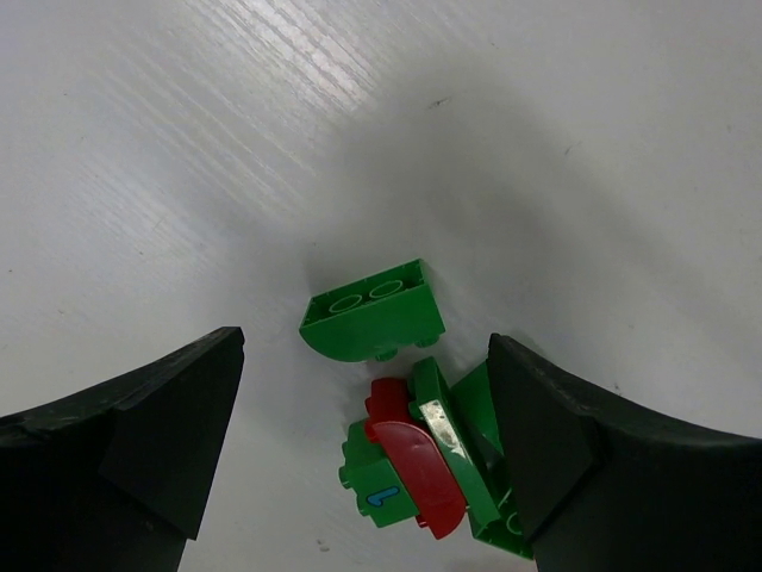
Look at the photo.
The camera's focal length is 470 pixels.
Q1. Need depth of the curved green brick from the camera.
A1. 6.2 inches

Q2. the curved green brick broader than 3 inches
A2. no

